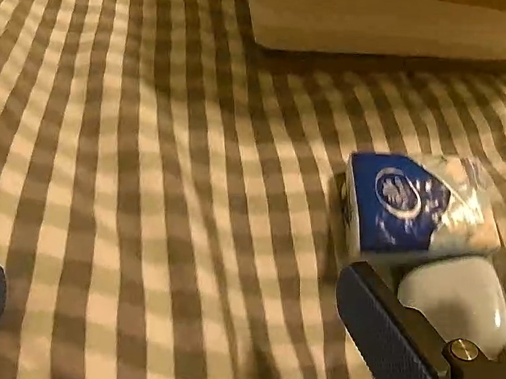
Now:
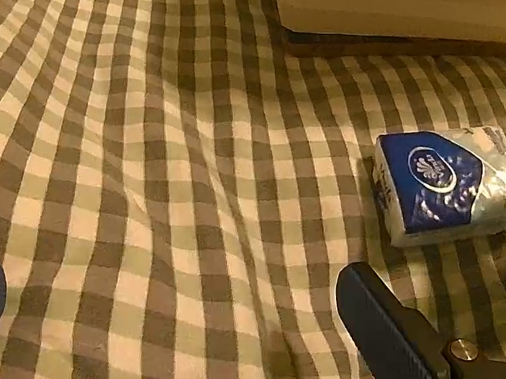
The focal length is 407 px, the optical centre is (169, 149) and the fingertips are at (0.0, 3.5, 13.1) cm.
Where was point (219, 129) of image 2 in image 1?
[194, 139]
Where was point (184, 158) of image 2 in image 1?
[157, 169]
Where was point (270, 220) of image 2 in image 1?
[242, 234]
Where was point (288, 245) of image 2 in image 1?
[259, 258]
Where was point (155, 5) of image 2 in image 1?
[131, 20]
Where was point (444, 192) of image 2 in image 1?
[406, 217]
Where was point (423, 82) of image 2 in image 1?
[394, 99]
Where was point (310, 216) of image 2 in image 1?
[280, 231]
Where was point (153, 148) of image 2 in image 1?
[126, 159]
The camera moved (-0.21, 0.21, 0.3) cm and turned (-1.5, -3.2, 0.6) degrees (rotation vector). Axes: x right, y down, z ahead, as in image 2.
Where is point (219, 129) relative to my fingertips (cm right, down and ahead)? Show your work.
Match in image 1: (194, 139)
Lens distortion: small
Without the rotation = (194, 139) rotated by (1.5, 3.2, -0.6) degrees = (217, 128)
Disparity in x = 217 − 219 = -2 px, too small to triangulate
Depth by eye ≈ 20.0 cm
Right of the camera = (x − centre x) × depth / focal length = (219 − 169) × 20.0 / 407 = 2.5 cm
Down from the camera = (y − centre y) × depth / focal length = (129 − 149) × 20.0 / 407 = -1.0 cm
From the fingertips = (right, down, depth) − fingertips = (2.5, -1.0, 20.0) − (0.0, 3.5, 13.1) = (2.5, -4.5, 6.9) cm
Would closing now pinch that exact spot? no
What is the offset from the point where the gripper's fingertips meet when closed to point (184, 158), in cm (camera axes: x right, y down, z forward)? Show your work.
Match in image 1: (157, 169)
Lens distortion: small
Without the rotation = (157, 169) rotated by (1.5, 3.2, -0.6) degrees = (180, 158)
Disparity in x = 180 − 184 = -4 px, too small to triangulate
Depth by eye ≈ 17.8 cm
Right of the camera = (x − centre x) × depth / focal length = (184 − 169) × 17.8 / 407 = 0.7 cm
Down from the camera = (y − centre y) × depth / focal length = (158 − 149) × 17.8 / 407 = 0.4 cm
From the fingertips = (right, down, depth) − fingertips = (0.7, 0.4, 17.8) − (0.0, 3.5, 13.1) = (0.7, -3.1, 4.7) cm
Would closing now pinch that exact spot? no
